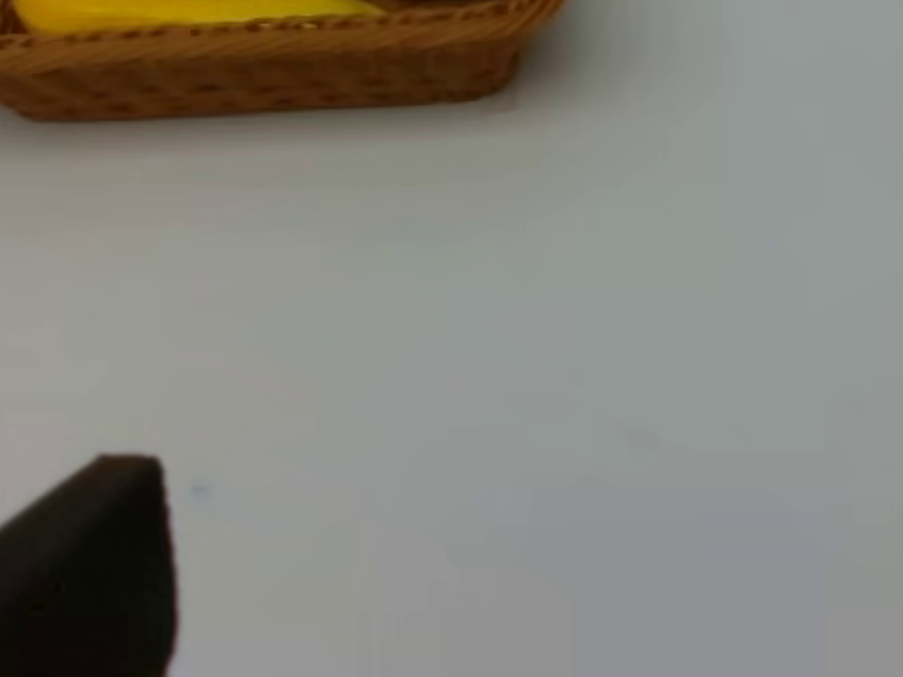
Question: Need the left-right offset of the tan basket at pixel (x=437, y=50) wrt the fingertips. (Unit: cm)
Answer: Close to 5.7 centimeters to the left.

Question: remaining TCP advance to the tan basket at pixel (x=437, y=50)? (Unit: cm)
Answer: 38.0 centimeters from the fingertips.

